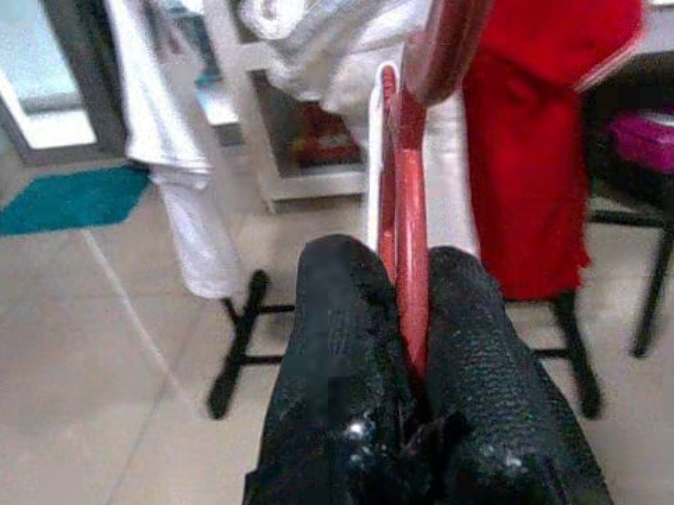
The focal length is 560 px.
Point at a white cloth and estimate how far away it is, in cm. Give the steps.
Pixel: (172, 136)
Edge pixels: (125, 121), (197, 104)
Apparent size = sqrt((197 - 125)^2 + (121 - 104)^2) = 74 px
Actual size: about 9.1 cm
Depth = focal length * actual size / apparent size = 560 * 9.1 / 74 = 68.9 cm
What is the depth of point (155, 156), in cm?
66.5
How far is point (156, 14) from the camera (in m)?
0.673
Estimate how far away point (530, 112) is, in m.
0.649
